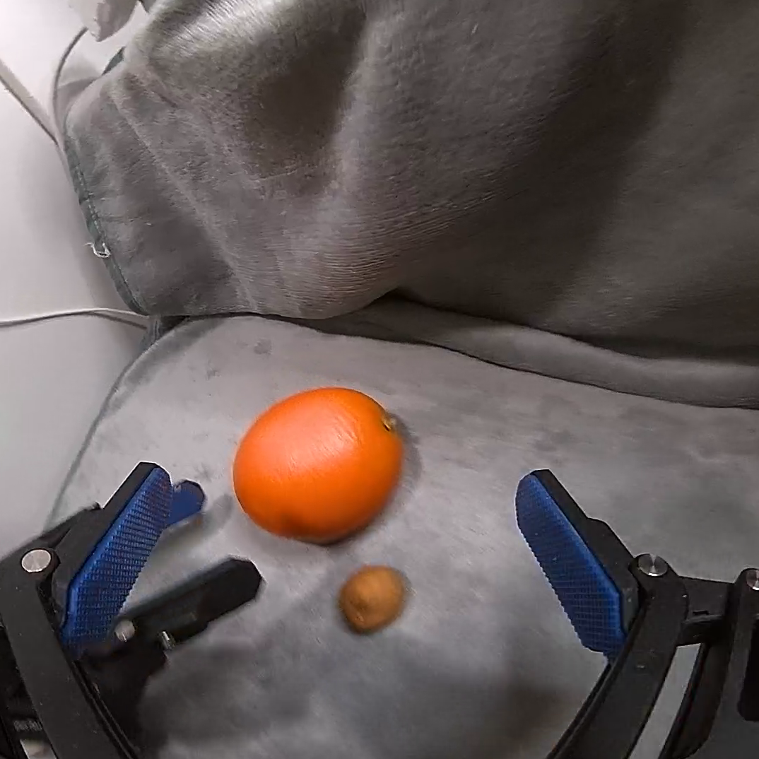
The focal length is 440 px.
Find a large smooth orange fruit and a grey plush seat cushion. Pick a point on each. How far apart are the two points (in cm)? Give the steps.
Large smooth orange fruit: pixel (315, 471), depth ≈ 15.6 cm
Grey plush seat cushion: pixel (280, 714), depth ≈ 14.3 cm
Offset across the image ≈ 12.0 cm
Depth offset = 15.6 - 14.3 = 1.3 cm
Distance = √(offset across the image² + depth offset²) = √(12.0² + 1.3²) = 12.1 cm
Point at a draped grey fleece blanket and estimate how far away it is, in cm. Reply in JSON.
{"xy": [613, 133], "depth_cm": 9.2}
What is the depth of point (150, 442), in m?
0.283
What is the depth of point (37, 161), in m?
0.260
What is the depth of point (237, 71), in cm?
11.6
